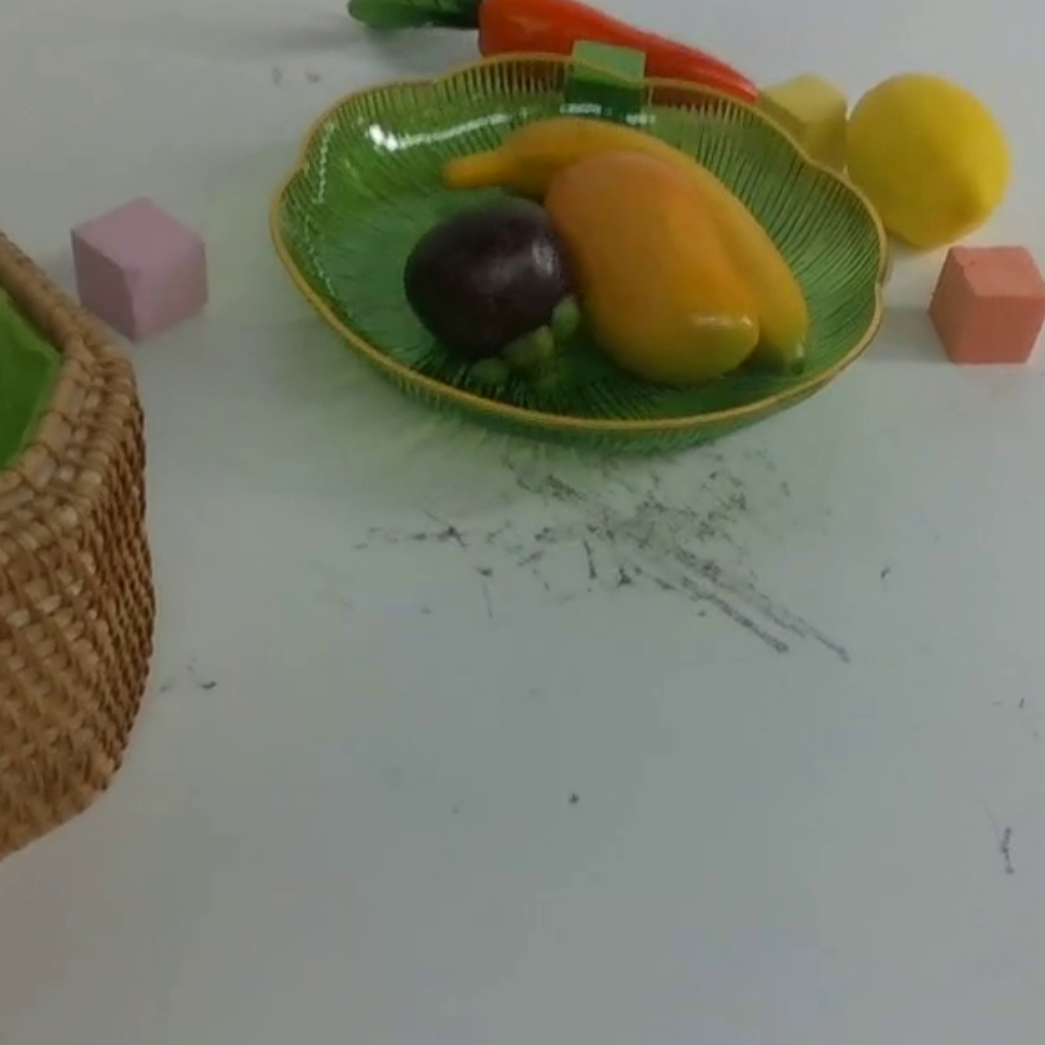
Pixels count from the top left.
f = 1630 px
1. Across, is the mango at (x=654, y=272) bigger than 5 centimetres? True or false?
True.
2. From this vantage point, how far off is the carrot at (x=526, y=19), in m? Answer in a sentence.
In camera coordinates, the carrot at (x=526, y=19) has a depth of 0.777 metres.
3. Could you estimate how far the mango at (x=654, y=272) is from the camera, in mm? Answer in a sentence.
From the viewpoint of this photo, the mango at (x=654, y=272) is 613 millimetres away.
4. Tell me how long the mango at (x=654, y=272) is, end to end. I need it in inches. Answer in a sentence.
At full length, the mango at (x=654, y=272) measures close to 4.0 inches.
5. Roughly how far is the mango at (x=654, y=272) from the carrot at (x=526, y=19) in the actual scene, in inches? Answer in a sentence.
The straight-line distance between the mango at (x=654, y=272) and the carrot at (x=526, y=19) is 9.0 inches.
